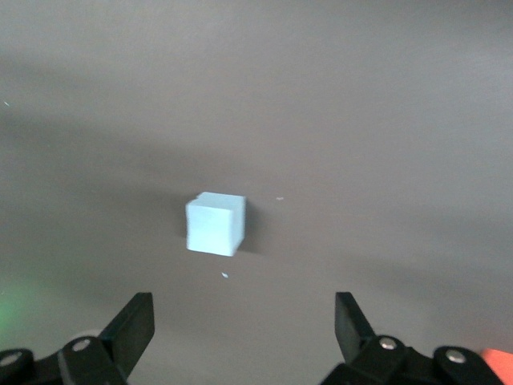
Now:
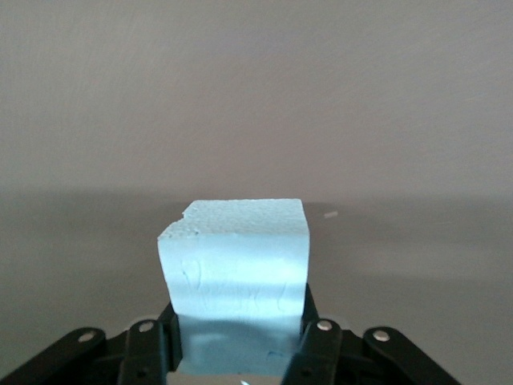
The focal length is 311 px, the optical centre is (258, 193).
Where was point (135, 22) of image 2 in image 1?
[202, 88]
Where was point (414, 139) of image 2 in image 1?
[327, 170]
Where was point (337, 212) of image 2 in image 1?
[283, 198]
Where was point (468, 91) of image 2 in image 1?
[357, 152]
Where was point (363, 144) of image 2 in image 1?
[301, 167]
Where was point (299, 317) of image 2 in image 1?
[242, 232]
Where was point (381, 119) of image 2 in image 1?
[312, 157]
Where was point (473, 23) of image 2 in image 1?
[363, 121]
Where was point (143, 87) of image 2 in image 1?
[200, 118]
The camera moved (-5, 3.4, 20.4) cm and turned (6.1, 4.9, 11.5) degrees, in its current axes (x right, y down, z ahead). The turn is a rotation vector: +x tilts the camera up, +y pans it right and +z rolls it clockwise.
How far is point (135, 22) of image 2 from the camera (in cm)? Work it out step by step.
Same point in image 1: (202, 88)
Lens distortion: small
With the camera's turn undone = (202, 88) rotated by (-6.1, -4.9, -11.5) degrees = (160, 137)
Parallax in y = 137 - 22 = 115 px
Pixels from centre = 137 - 193 = -56 px
Depth = (focal length * move down - pixels from centre * move ahead) / parallax = (311 * 3.4 - (-56) * 20.4) / 115 = (1057.4 - (-1142.4)) / 115 = 2199.8 / 115 = 19.1 cm
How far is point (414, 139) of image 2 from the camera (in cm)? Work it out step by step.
Same point in image 1: (327, 170)
Lens distortion: small
With the camera's turn undone = (327, 170) rotated by (-6.1, -4.9, -11.5) degrees = (297, 193)
Parallax in x = 297 - 414 = -117 px
Pixels from centre = 297 - 258 = 39 px
Depth = (focal length * move right - pixels from centre * move ahead) / parallax = (311 * (-5) - 39 * 20.4) / (-117) = (-1555 - 795.6) / (-117) = -2350.6 / (-117) = 20.1 cm
